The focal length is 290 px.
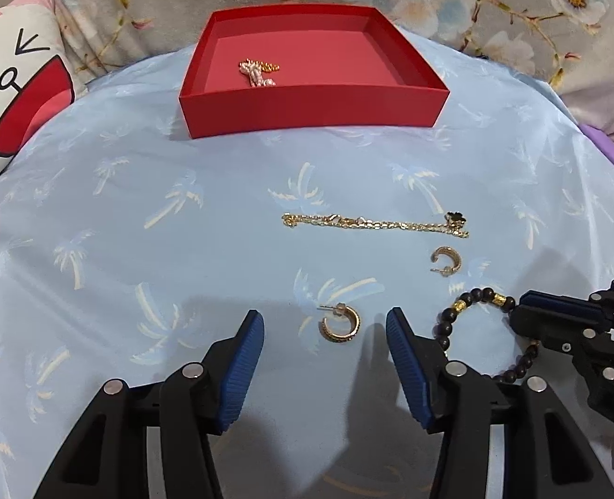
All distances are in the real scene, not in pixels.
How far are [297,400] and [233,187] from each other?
0.14 meters

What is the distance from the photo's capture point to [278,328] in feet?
0.43

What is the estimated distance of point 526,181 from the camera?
20.8 cm

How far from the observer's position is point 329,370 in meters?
0.12

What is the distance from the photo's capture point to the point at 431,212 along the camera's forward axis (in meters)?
0.18

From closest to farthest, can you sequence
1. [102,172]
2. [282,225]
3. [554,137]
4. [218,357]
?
1. [218,357]
2. [282,225]
3. [102,172]
4. [554,137]

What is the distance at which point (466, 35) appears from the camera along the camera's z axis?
0.34m

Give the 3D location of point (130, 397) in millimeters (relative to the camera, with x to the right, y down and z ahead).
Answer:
(-53, 44, 65)

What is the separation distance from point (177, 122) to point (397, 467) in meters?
0.32

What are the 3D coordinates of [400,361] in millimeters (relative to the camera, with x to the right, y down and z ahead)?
(34, 42, 96)

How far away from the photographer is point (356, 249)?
15.9cm

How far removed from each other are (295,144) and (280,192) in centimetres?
6.0

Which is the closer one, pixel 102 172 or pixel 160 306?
pixel 160 306

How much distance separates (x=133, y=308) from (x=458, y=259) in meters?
0.19

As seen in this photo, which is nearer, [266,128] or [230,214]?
[230,214]

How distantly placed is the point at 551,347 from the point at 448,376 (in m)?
0.09

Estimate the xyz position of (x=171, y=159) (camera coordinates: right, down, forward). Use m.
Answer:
(-0.113, -0.073, 0.212)

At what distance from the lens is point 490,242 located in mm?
164

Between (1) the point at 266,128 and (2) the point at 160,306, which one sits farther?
(1) the point at 266,128

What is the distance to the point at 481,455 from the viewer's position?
0.135ft

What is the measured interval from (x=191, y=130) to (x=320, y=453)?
25.0 centimetres

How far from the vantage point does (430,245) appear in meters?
0.16

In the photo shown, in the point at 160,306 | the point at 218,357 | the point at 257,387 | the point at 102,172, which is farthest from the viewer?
the point at 102,172
